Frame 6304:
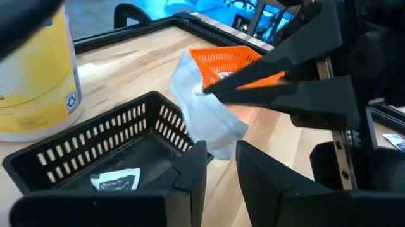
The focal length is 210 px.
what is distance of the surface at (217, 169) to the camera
10.4 in.
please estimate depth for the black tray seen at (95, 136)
8.3 in.
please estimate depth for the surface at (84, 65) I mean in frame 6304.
13.9 in.
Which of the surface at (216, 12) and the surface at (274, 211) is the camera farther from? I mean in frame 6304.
The surface at (216, 12).
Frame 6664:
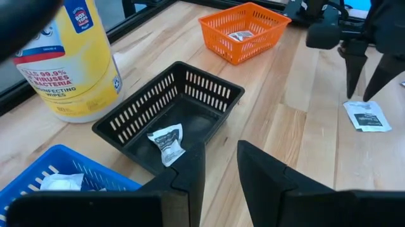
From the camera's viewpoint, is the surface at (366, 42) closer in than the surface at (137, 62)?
Yes.
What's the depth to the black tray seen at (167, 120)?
11.9 in.
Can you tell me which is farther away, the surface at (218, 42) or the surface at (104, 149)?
The surface at (218, 42).
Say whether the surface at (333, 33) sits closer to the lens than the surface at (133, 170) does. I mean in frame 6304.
Yes.
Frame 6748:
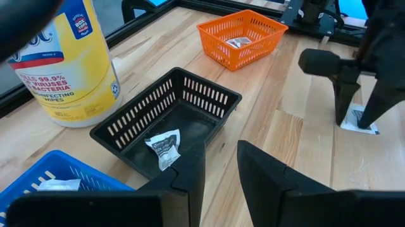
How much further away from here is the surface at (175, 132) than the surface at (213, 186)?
1.7 in.
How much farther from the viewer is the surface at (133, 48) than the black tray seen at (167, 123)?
5.6 in.
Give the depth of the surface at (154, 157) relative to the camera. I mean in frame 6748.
10.5 in.
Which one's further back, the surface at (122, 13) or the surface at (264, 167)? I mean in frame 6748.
The surface at (122, 13).
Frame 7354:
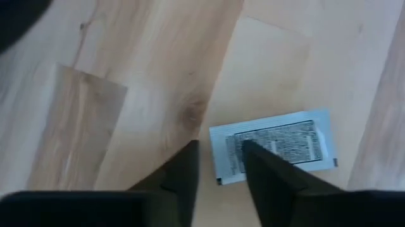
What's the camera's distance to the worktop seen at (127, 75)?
4.0 in.
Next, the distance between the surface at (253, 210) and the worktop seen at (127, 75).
3.7 in.
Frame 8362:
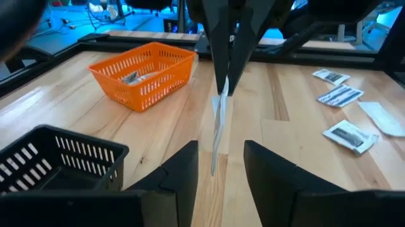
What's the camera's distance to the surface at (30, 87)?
15.6 in.
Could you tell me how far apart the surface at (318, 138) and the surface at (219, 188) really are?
6.5 in.
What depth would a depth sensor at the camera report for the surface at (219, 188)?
8.9 in.
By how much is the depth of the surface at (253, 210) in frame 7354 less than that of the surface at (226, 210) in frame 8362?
4.0 in.
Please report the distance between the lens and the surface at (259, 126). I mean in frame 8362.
12.2 in.
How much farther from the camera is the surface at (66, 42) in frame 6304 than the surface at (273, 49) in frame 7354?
3.8 in.
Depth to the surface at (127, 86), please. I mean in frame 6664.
13.9 in.
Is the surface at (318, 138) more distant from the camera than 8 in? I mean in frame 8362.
Yes.
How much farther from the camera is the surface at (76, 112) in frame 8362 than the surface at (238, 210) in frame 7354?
9.0 in.
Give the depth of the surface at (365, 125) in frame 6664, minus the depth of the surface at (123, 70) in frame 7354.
8.1 in.
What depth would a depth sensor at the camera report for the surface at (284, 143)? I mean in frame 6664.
11.1 in.
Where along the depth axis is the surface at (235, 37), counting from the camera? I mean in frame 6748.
19.2 in.
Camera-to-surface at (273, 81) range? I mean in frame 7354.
4.1 in.
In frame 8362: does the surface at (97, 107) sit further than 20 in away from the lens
No.
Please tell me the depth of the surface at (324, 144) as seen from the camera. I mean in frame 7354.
4.0 in.
